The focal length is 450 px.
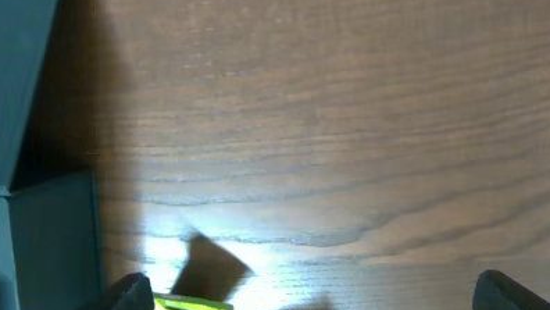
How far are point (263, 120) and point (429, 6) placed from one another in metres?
0.13

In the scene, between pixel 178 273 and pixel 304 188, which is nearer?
pixel 304 188

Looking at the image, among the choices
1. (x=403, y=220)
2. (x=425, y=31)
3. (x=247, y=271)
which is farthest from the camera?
(x=247, y=271)

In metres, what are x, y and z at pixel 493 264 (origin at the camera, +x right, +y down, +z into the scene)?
(0.146, 0.073, 0.292)

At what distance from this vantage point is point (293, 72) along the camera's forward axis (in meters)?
0.30

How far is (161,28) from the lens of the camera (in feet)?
1.01

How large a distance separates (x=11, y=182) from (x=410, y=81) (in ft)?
0.78

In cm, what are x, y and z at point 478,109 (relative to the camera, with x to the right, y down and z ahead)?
(13.0, -2.9, 27.9)

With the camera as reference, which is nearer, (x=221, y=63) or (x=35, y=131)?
(x=221, y=63)

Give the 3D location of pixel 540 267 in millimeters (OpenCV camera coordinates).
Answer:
(176, 74, 287)

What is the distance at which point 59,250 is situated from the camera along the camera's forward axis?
0.967 ft

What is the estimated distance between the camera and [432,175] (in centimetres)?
29.0

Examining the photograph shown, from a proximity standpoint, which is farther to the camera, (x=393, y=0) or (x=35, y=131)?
(x=35, y=131)

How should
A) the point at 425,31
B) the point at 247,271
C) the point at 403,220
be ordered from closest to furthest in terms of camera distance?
the point at 425,31
the point at 403,220
the point at 247,271

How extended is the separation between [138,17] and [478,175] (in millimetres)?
250

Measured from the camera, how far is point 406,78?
28.4 cm

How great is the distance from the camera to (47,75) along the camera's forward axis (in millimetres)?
326

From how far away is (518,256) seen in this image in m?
0.29

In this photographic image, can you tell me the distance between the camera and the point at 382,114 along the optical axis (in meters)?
0.29

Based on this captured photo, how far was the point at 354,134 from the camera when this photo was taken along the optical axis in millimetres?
295

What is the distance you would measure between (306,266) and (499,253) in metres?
0.13

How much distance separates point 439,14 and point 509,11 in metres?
0.04

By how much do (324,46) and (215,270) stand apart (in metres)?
0.17
